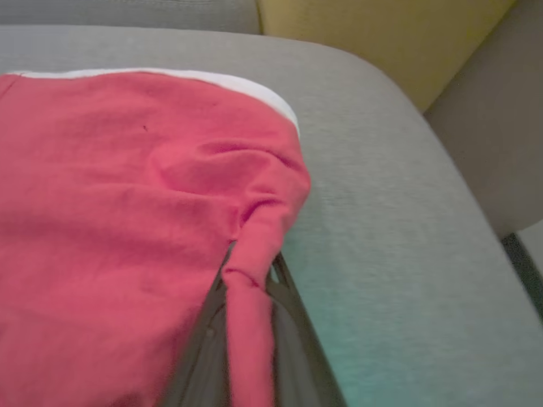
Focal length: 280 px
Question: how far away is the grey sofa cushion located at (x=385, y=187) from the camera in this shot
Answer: About 19.9 centimeters.

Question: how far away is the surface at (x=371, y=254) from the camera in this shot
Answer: About 16.4 centimeters.

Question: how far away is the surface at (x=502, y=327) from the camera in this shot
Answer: About 15.8 centimeters.

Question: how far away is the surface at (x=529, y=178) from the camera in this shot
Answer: About 40.0 centimeters.

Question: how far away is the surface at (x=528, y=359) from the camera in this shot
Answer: About 15.1 centimeters.

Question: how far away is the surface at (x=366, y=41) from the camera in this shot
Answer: About 38.0 centimeters.

